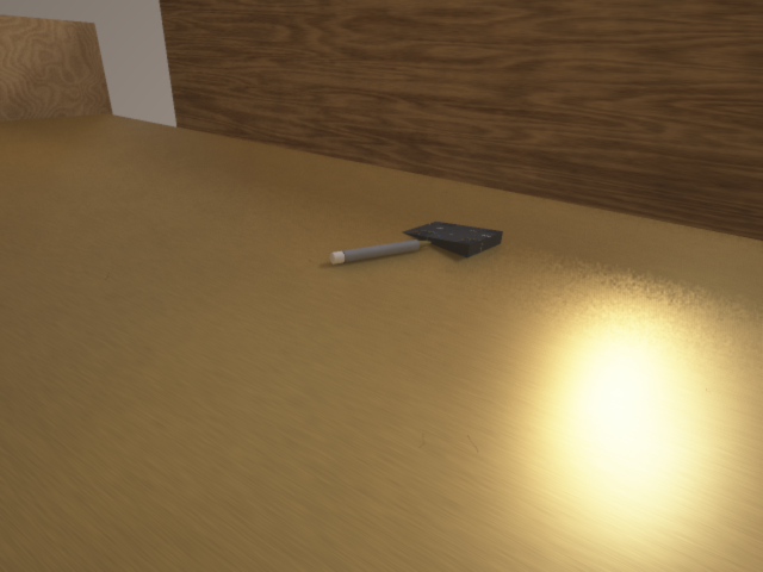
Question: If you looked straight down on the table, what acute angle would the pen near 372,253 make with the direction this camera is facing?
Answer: 59 degrees.

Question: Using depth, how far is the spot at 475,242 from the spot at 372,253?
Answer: 98 mm.

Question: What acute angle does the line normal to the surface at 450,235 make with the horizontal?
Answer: 80 degrees.

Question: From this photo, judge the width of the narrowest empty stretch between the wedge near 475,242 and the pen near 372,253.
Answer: 4 mm.

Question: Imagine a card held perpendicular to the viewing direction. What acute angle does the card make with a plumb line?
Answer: 27 degrees.

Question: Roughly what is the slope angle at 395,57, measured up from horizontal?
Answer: 90 degrees.

